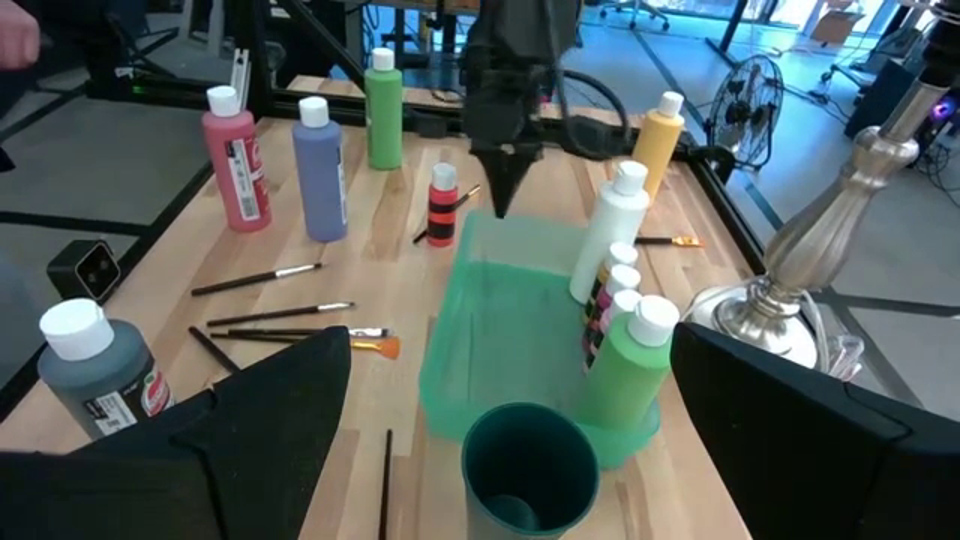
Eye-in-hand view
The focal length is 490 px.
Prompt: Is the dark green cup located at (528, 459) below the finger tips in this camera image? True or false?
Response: true

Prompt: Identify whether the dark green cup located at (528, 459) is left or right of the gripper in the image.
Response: right

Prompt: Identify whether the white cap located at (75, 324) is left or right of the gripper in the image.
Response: left

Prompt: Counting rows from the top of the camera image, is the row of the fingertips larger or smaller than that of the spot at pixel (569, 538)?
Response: smaller

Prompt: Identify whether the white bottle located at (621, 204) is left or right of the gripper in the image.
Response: right

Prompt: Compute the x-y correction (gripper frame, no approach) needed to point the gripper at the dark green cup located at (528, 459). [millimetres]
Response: 26 millimetres to the right, 193 millimetres down

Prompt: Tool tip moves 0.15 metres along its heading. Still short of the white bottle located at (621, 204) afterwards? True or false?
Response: true

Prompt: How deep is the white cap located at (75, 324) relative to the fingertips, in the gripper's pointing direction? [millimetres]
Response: about 131 millimetres

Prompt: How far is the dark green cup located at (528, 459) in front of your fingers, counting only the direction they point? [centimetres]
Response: about 17.8 centimetres

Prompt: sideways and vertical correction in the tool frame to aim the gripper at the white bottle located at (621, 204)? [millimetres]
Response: 124 millimetres to the right, 49 millimetres down

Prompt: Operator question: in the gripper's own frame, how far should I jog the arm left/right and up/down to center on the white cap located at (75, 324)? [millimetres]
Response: 224 millimetres to the left, 63 millimetres down

